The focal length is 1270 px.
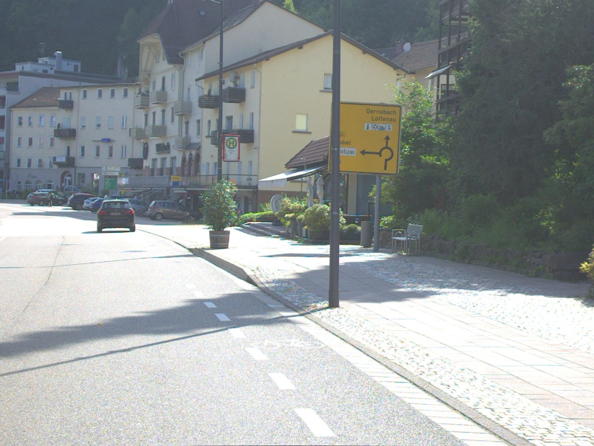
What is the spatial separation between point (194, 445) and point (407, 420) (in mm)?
1678

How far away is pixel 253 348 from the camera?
1339 centimetres

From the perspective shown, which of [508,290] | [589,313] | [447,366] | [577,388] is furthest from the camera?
[508,290]

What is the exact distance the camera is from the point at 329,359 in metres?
12.4

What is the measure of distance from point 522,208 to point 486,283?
6760 mm

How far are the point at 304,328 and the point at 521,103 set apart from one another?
47.7ft

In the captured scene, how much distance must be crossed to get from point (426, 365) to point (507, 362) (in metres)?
0.96

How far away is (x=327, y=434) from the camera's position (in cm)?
845

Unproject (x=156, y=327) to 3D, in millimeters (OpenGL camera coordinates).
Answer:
(-1703, -1263, -15387)

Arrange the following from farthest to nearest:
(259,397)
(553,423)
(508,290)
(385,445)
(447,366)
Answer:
(508,290), (447,366), (259,397), (553,423), (385,445)

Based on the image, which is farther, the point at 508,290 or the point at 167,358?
the point at 508,290

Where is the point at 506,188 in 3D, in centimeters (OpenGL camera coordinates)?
(554, 90, -3367)

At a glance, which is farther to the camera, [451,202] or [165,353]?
[451,202]

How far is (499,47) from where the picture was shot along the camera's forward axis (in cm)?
3152

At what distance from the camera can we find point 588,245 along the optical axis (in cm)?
2387

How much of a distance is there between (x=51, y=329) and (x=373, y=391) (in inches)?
235

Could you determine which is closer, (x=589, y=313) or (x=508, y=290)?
(x=589, y=313)

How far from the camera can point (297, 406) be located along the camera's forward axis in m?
9.56

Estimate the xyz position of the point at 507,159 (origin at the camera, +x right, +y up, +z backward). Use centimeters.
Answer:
(563, 168, -3409)

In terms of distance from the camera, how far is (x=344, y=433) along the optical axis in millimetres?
8466

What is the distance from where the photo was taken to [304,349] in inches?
520

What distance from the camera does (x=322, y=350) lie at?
43.3 ft

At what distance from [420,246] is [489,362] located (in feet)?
68.3
